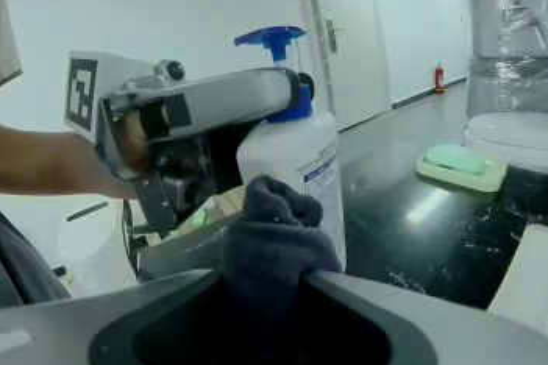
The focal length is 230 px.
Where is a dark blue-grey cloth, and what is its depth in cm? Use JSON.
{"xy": [275, 244], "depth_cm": 9.2}
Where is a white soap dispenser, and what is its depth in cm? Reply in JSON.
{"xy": [292, 147], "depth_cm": 12.2}
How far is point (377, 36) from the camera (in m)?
2.409
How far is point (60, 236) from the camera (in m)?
1.244
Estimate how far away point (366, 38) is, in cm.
233.4
